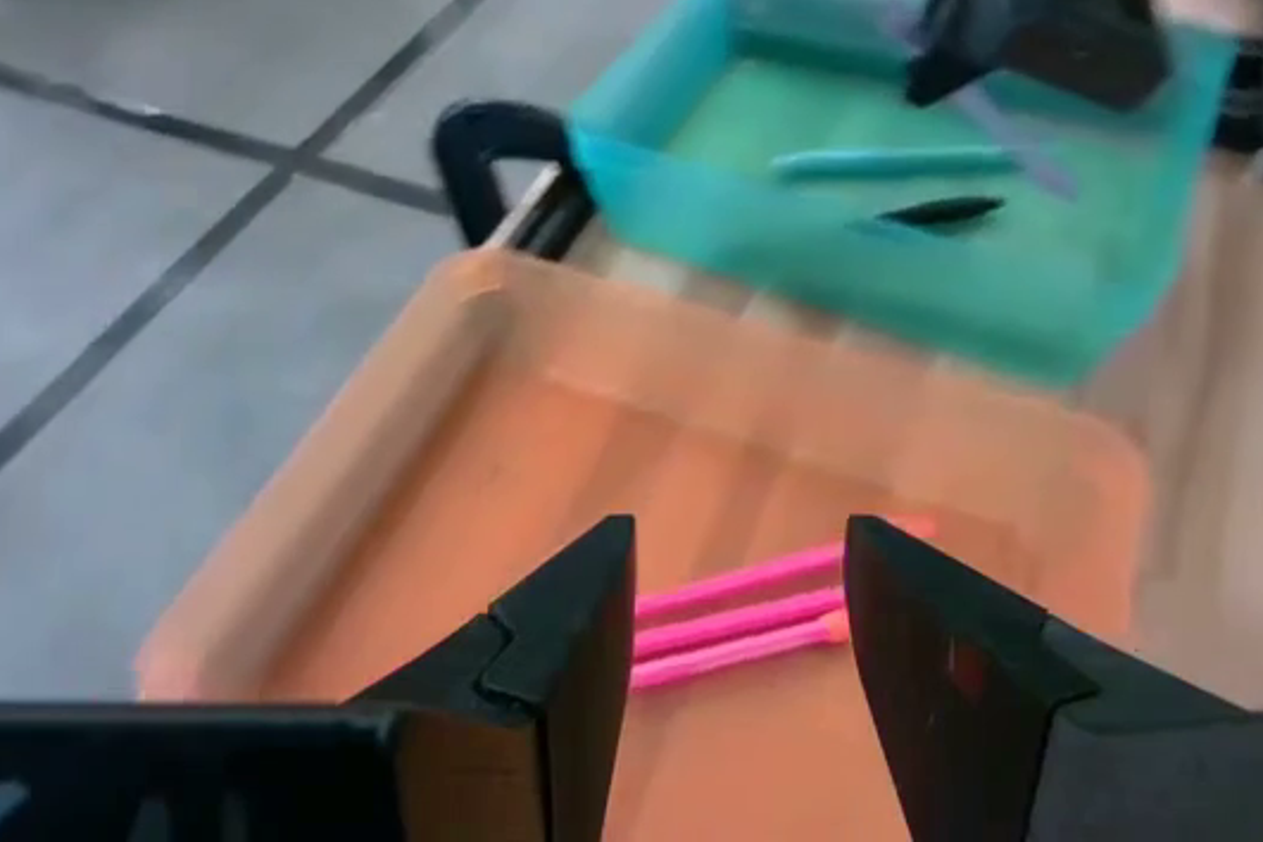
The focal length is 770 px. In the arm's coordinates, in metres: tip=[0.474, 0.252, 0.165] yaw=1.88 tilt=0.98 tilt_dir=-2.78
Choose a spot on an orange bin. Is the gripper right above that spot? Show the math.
Orange bin: pixel (512, 438)
Spot straight below the gripper: (761, 792)
Offset right in the picture: about -0.096 m
Offset up in the picture: about 0.138 m
Picture right, in the arm's axes = (cos(yaw), sin(yaw)) = (cos(1.88), sin(1.88)) = (-0.304, 0.953)
Picture up, in the arm's axes = (-sin(yaw), cos(yaw)) = (-0.953, -0.304)
Move = offset right * picture right + offset up * picture up = -0.096 * (-0.304, 0.953) + 0.138 * (-0.953, -0.304) = (-0.102, -0.133) m
Goal = tip + move = (0.474, 0.252) + (-0.102, -0.133) = (0.372, 0.119) m
Length of the move = sqrt((-0.102)^2 + (-0.133)^2) = 0.168 m
Lined up (within 0.02 m)? 0.168 >= 0.02, so no
